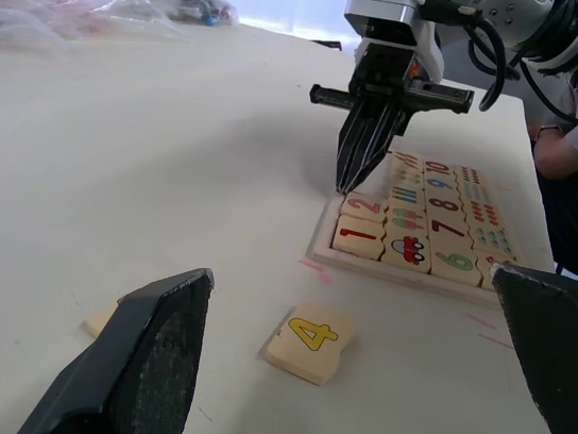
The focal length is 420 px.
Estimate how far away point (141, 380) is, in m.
0.06
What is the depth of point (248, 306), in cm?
17.9
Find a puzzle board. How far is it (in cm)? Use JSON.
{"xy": [434, 234], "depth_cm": 25.7}
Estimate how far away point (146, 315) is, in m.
0.07
